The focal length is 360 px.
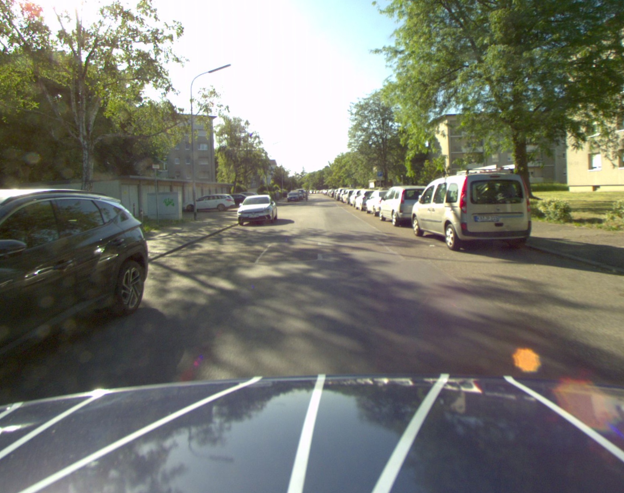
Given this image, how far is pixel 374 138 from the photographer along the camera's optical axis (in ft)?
196

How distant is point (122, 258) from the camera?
186 inches

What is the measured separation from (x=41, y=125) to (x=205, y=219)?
46.1ft

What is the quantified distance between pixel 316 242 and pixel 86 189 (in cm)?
1495

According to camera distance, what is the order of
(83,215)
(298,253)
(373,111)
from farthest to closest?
(373,111) > (298,253) > (83,215)

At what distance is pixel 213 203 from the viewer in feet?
105

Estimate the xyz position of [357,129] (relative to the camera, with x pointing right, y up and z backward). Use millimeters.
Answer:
(7461, 18966, -56548)

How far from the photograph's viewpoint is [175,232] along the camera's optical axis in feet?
51.4

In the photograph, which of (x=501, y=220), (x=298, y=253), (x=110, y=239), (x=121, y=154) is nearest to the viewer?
(x=110, y=239)

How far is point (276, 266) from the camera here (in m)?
8.17

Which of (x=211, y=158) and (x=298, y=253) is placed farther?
(x=211, y=158)

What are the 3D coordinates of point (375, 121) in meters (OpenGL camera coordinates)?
(10.71, 20.90, -58.20)

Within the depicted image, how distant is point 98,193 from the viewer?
73.7 ft

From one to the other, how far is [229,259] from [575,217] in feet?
38.3

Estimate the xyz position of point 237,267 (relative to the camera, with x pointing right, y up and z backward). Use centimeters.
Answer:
(-167, -42, -843)

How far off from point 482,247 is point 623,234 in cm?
373

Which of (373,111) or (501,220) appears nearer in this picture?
(501,220)

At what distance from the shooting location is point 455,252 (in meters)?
8.41

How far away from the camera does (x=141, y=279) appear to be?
17.6 feet

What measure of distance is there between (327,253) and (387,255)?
4.89 ft

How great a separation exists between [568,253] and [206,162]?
6738cm

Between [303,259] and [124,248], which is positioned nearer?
[124,248]

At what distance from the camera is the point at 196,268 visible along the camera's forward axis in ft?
28.1
